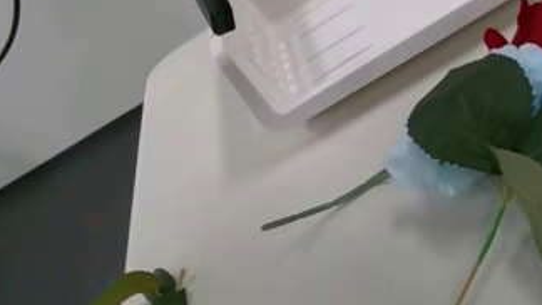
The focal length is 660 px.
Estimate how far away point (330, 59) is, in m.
0.725
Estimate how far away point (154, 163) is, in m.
0.807
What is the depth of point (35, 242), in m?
2.549
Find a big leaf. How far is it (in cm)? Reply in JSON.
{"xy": [464, 116], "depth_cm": 45.0}
